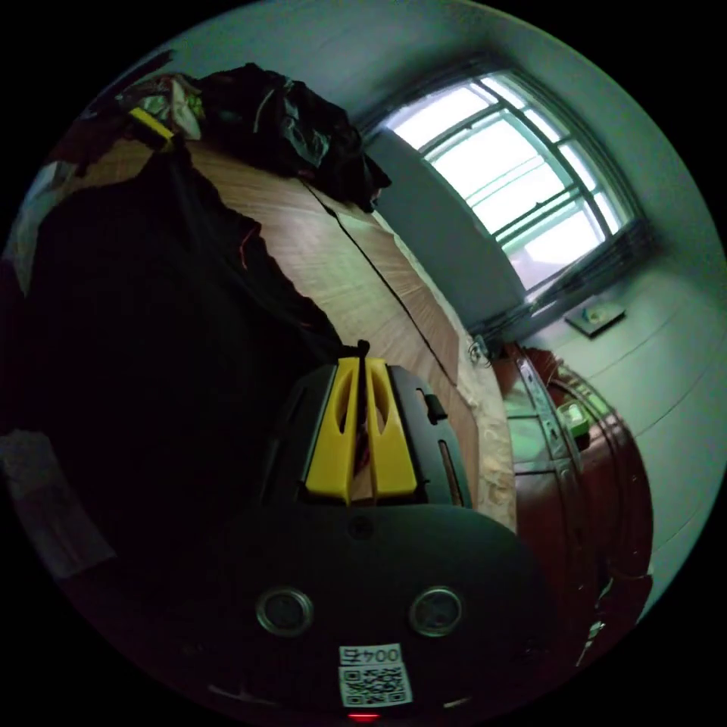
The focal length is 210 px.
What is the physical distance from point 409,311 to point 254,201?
19.96 inches

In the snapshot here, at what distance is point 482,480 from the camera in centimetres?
49.8

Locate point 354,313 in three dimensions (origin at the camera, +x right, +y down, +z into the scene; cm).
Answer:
(-2.2, -10.7, 39.6)

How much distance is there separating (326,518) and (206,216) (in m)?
0.374

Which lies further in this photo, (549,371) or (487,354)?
(487,354)

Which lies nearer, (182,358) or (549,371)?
(182,358)

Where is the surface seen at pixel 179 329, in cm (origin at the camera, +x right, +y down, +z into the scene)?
(-16.1, -3.4, 13.9)

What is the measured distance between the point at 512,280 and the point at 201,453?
2.245m

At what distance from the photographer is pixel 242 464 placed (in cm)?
13.6

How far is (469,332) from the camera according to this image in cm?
184.0

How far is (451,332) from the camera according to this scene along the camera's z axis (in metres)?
0.989

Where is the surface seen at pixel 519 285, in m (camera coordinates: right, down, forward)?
(1.429, -0.775, 1.564)

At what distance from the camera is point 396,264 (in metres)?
0.816

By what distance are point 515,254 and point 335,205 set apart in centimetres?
189.2

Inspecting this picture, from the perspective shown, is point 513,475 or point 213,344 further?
point 513,475

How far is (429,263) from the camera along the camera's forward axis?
1.735 metres

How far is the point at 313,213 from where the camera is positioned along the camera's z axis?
1.590ft

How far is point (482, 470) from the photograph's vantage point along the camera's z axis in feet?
1.730

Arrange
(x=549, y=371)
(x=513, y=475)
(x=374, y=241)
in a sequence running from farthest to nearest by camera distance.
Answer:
(x=549, y=371), (x=374, y=241), (x=513, y=475)

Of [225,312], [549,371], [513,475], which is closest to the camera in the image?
[225,312]

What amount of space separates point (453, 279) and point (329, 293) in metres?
1.762

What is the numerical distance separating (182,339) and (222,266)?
0.119 meters

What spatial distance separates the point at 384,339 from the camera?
1.436 feet
